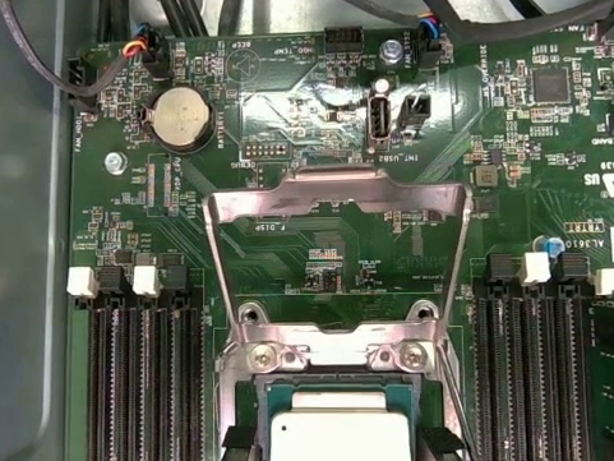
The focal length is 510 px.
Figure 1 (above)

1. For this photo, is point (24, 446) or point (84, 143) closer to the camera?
point (24, 446)
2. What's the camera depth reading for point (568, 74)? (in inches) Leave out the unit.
6.6
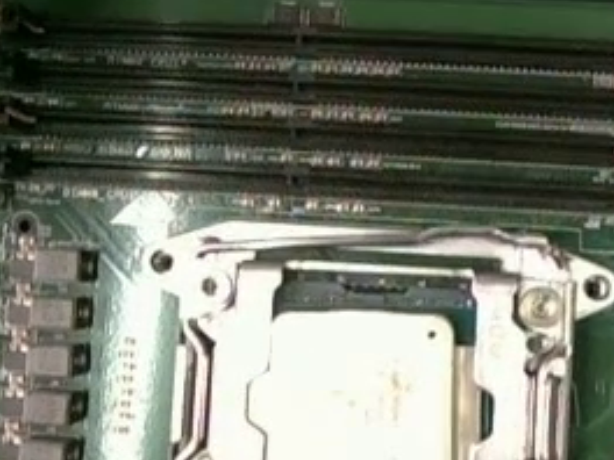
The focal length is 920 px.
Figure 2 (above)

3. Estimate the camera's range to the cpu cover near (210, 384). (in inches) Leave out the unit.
7.7
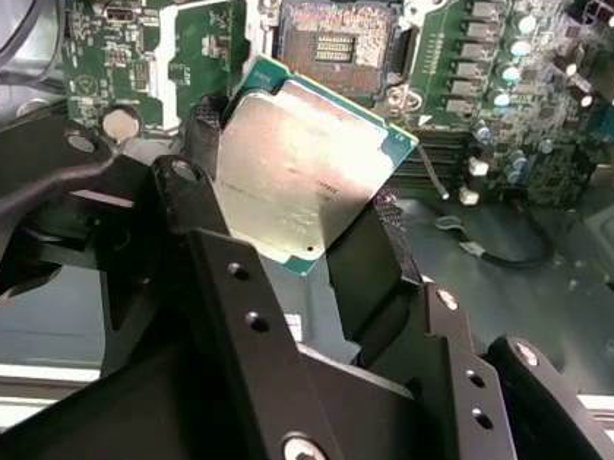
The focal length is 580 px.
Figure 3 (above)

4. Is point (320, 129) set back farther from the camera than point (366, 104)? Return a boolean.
false
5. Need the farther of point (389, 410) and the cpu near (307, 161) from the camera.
cpu near (307, 161)
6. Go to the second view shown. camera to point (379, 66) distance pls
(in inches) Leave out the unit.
8.0
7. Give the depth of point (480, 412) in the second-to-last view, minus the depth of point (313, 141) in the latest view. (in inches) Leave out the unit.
1.9
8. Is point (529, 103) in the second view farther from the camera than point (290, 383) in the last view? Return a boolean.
true
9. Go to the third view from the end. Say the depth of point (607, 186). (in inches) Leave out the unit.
6.4
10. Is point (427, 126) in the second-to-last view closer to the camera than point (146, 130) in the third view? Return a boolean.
true
